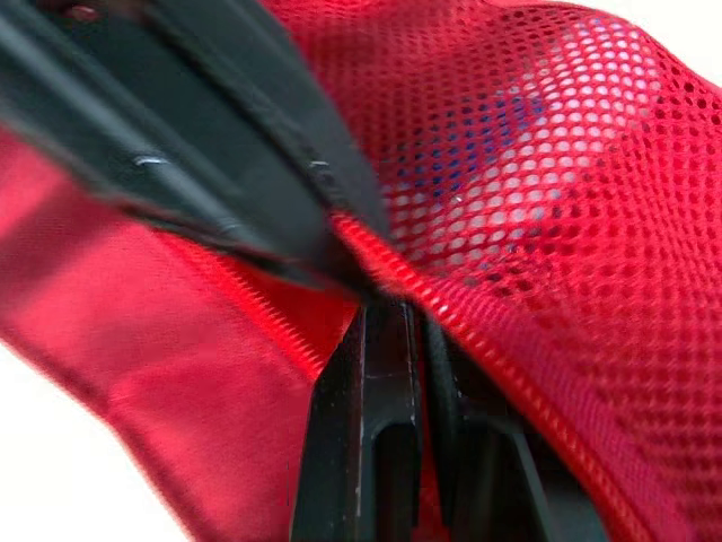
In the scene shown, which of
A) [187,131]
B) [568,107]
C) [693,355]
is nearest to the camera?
[187,131]

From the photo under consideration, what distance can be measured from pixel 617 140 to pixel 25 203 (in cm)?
15.4

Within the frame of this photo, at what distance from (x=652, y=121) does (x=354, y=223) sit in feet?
0.29

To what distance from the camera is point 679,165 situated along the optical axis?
0.11 meters

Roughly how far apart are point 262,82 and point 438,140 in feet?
0.19

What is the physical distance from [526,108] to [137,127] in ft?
0.30

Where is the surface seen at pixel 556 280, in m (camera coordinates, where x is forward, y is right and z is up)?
(0.086, 0.037, -0.003)

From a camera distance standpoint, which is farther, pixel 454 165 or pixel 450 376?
pixel 454 165

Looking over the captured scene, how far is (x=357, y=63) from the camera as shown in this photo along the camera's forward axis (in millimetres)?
116

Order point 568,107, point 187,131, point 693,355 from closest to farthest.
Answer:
point 187,131, point 693,355, point 568,107

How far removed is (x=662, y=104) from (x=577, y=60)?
0.02m

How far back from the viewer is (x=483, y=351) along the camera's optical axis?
63mm

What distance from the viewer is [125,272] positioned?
4.43 inches

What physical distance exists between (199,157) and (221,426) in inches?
2.52

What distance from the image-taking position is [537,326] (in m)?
0.08

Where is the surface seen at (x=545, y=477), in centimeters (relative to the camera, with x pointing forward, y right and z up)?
(5.3, 2.2, -2.6)

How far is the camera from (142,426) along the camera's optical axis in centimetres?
9.7

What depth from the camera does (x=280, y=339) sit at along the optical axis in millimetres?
90

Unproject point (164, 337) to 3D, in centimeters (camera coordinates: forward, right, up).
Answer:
(10.7, -4.9, -1.7)

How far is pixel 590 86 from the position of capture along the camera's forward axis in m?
0.11

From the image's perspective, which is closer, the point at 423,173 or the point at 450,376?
the point at 450,376

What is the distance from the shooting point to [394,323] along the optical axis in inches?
2.77

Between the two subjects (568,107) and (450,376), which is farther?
(568,107)
